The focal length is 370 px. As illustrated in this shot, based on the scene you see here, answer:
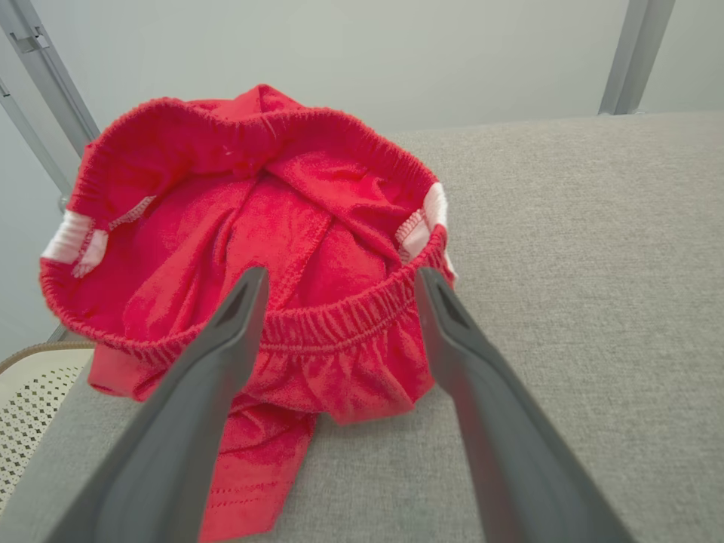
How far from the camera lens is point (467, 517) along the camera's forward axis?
0.151 m

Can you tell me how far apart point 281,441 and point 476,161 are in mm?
280

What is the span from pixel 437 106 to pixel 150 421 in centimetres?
71.1

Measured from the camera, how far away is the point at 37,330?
1.879 feet

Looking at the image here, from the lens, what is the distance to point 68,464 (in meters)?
0.185

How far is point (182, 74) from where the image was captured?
0.621 meters

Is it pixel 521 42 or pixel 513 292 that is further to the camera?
pixel 521 42

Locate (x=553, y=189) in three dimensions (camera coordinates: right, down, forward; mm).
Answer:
(144, -62, 287)

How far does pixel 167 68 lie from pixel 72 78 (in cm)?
19.1

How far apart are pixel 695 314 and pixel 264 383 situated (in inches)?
8.61

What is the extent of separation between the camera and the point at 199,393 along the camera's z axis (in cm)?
6.6

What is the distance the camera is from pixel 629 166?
0.978ft

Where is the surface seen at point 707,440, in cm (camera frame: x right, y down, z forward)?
(14.4, 7.1, 16.0)

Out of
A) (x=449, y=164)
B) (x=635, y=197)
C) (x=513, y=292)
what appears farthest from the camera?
(x=449, y=164)

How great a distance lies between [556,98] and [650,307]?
1.927ft

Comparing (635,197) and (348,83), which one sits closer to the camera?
(635,197)

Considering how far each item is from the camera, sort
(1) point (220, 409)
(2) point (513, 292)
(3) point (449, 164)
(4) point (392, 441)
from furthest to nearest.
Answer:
(3) point (449, 164) → (2) point (513, 292) → (4) point (392, 441) → (1) point (220, 409)

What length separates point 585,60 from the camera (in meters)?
0.613

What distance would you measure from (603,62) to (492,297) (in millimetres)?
626

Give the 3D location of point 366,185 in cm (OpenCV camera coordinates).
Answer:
(0.2, -4.0, 17.0)

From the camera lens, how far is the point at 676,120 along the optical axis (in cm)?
36.1

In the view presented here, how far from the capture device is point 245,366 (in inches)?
3.23

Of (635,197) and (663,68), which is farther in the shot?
(663,68)
